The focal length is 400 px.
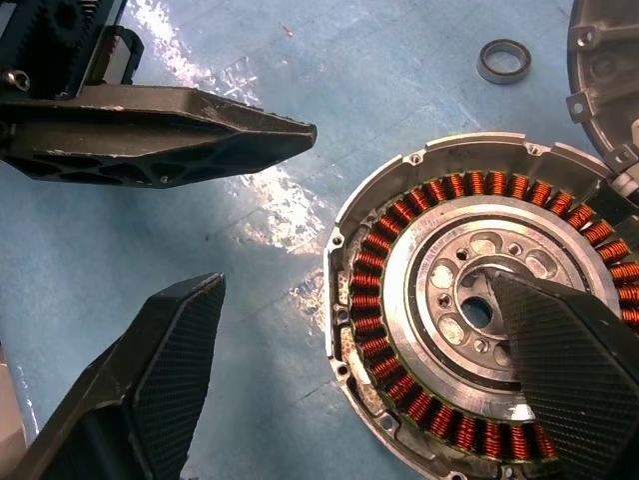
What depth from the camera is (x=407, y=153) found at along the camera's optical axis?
0.160 metres

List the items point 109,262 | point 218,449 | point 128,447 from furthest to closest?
1. point 109,262
2. point 218,449
3. point 128,447

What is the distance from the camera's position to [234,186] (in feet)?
0.525

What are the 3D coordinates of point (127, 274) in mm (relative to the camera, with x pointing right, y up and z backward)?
(-72, -13, -152)

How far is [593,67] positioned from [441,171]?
4.6 centimetres

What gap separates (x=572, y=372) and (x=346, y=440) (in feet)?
0.253

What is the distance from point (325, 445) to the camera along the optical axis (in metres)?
0.126

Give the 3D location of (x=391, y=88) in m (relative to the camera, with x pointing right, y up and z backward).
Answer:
(0.034, 0.067, -0.172)

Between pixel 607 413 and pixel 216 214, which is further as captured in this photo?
pixel 216 214

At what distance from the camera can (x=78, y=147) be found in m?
0.096

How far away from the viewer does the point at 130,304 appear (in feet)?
0.486

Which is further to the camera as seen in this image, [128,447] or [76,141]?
[76,141]

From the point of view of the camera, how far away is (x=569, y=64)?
0.105 m

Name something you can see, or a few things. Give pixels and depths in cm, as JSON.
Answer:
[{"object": "motor housing", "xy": [439, 290], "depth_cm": 11.1}]

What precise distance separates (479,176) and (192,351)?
0.097 meters

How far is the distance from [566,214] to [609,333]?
59 millimetres

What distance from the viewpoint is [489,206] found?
0.116m

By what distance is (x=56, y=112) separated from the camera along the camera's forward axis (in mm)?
95
